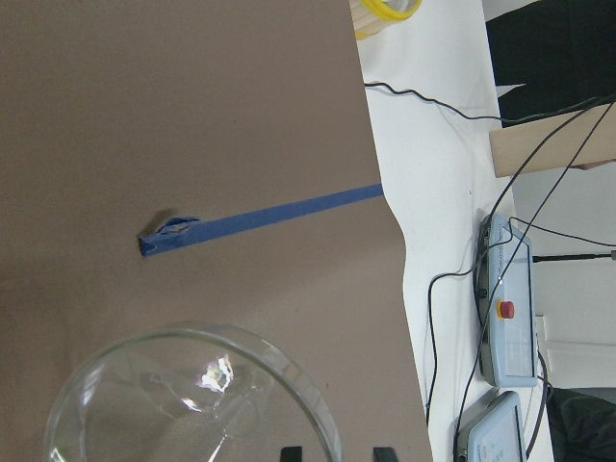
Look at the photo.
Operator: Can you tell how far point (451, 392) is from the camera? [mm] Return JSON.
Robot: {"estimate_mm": 667}
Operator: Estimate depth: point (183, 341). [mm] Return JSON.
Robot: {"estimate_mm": 222}
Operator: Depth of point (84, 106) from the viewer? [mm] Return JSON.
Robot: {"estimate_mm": 201}
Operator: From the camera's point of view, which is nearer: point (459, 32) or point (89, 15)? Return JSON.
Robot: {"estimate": "point (89, 15)"}
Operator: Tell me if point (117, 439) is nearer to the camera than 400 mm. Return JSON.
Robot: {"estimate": true}
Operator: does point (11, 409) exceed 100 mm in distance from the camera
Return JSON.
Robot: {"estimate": true}
